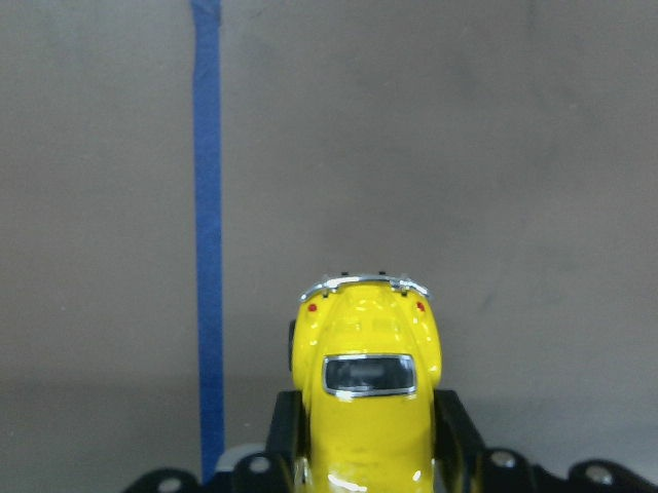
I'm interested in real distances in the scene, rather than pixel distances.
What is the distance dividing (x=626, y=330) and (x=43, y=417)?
25.1 cm

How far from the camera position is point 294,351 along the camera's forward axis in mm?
150

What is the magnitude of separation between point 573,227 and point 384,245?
0.257 ft

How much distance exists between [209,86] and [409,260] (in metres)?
0.103

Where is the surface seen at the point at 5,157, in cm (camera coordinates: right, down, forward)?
(-12.4, -3.2, 17.8)

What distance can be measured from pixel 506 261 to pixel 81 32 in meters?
0.185

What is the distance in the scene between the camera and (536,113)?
0.185m

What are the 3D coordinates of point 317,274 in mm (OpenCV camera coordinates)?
(-7, 13, 193)

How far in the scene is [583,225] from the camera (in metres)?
0.195

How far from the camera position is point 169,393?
0.654 feet

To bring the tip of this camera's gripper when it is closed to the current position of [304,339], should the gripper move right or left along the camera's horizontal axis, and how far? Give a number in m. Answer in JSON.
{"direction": "left", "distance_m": 0.020}

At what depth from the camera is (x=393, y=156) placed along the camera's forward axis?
18.6 cm

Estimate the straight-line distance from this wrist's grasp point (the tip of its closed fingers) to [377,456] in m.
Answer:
0.028

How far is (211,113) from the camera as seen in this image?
0.588ft

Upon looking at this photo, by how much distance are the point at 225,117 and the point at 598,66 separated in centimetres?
14.5

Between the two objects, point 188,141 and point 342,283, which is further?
point 188,141

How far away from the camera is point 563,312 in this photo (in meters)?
0.202

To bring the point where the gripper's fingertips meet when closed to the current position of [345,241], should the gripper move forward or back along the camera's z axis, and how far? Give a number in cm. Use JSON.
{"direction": "forward", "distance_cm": 3.2}

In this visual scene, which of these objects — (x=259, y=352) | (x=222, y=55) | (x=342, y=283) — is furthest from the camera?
(x=259, y=352)

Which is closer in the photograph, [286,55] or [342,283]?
[342,283]

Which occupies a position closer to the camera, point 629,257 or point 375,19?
point 375,19

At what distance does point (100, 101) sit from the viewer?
0.176 m

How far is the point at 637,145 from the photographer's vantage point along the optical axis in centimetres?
19.0

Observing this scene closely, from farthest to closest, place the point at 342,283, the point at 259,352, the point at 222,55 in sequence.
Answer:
1. the point at 259,352
2. the point at 222,55
3. the point at 342,283

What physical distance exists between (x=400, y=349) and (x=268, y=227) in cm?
7.7

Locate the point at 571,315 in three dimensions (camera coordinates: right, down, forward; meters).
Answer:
(0.101, 0.031, 0.202)

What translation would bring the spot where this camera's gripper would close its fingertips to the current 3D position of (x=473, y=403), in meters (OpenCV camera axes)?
(0.050, 0.010, 0.048)
